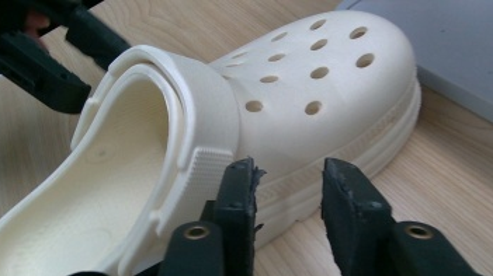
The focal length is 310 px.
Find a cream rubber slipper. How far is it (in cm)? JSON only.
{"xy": [308, 97], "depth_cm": 13.4}
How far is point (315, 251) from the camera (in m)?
0.165
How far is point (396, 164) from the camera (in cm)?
18.0
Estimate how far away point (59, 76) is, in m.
0.143
